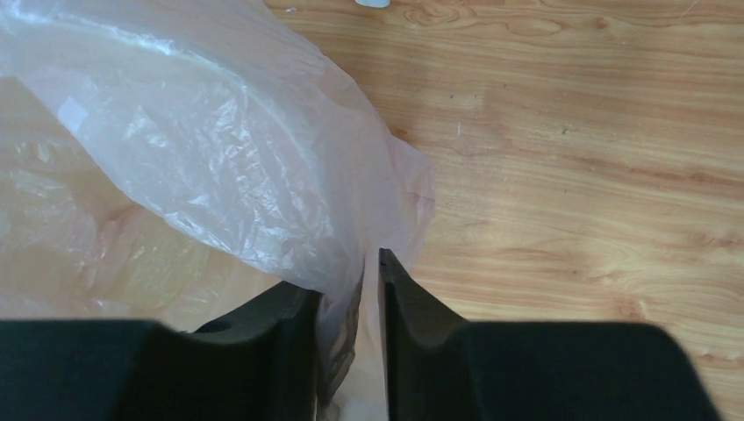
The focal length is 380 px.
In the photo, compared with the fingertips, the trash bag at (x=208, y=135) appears higher.
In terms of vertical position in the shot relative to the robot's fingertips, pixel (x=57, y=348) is further down.
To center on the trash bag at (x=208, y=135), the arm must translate left.
